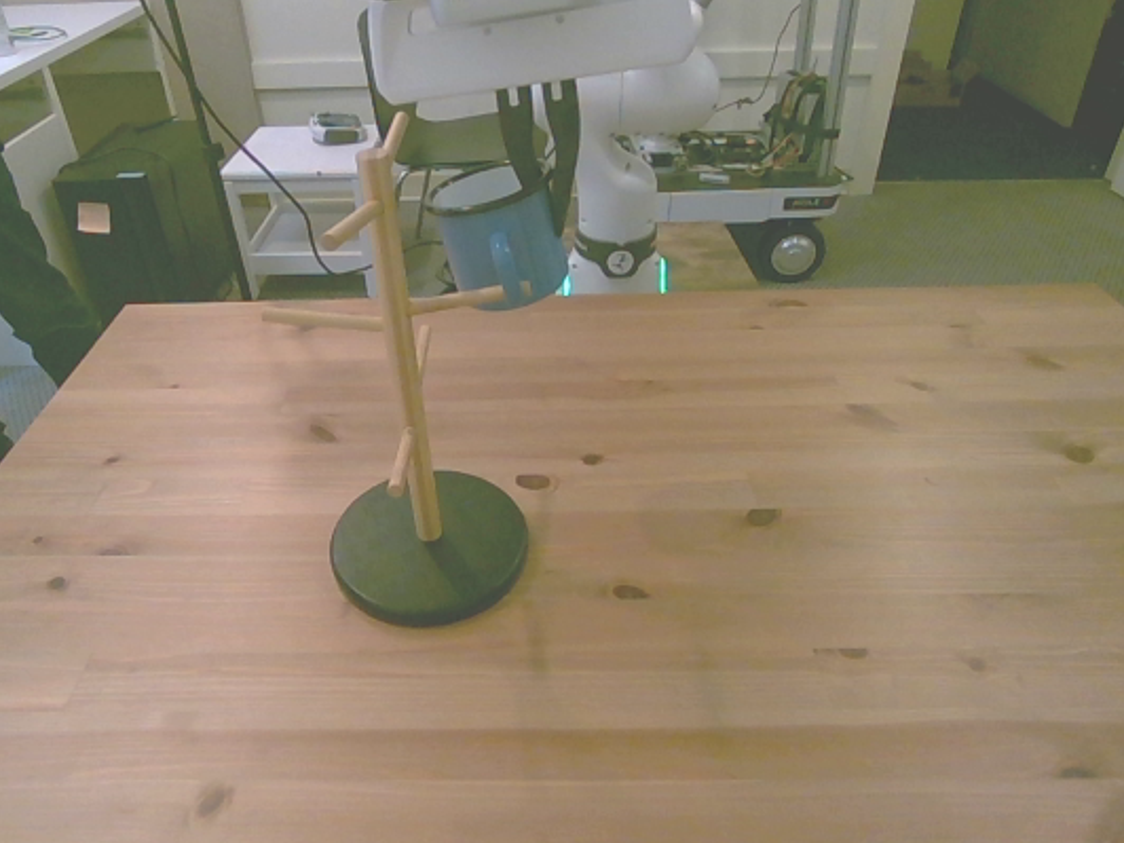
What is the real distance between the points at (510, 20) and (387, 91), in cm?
9.1
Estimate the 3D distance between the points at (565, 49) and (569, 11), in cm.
2.1
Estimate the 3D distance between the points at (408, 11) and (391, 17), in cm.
1.1
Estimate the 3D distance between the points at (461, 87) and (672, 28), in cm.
13.3
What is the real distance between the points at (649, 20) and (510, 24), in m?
0.083
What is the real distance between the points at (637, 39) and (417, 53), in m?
0.136
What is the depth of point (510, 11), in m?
0.505
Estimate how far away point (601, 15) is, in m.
0.494
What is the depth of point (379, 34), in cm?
51.8
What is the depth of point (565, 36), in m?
0.502
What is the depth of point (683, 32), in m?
0.489
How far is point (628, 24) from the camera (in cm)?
49.3
